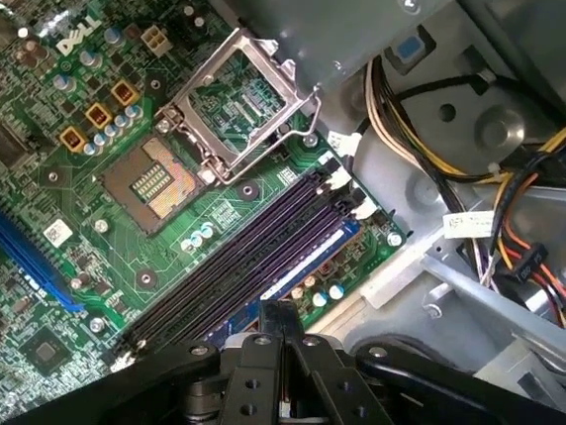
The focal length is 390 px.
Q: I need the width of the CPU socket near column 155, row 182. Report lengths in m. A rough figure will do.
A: 0.04
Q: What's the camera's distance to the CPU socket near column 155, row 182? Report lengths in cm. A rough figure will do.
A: 21
